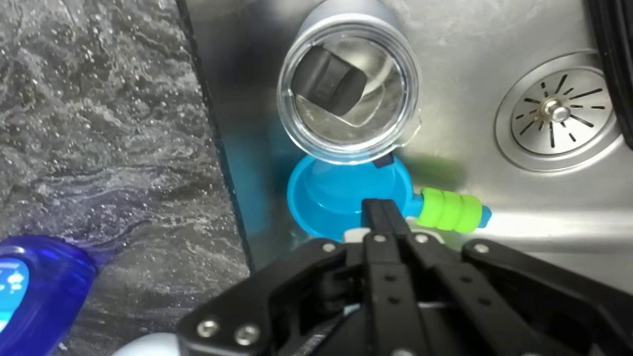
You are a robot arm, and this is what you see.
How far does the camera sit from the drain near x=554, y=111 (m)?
0.331 m
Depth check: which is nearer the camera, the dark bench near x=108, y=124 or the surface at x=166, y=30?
The surface at x=166, y=30
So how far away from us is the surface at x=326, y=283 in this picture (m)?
0.120 m
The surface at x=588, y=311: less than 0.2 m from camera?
Yes
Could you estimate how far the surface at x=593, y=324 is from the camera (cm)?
9.5 cm
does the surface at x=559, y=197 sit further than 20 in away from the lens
No
